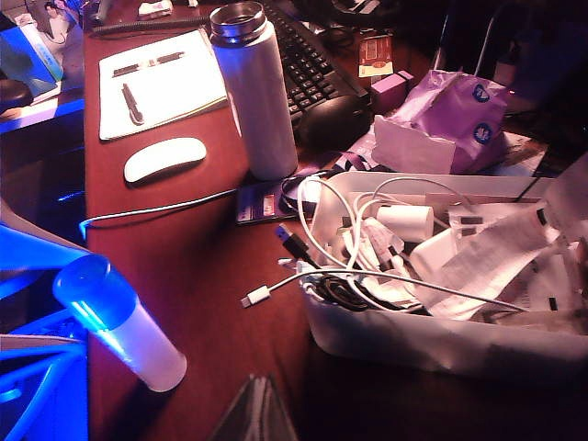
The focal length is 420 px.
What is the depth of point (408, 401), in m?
0.34
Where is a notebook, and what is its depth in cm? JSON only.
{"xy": [161, 83], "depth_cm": 73.9}
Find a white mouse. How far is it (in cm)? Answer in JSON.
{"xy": [163, 159], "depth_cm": 58.1}
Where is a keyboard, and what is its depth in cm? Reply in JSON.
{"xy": [312, 69], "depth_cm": 64.0}
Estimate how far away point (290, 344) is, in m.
0.38
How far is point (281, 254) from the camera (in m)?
0.46
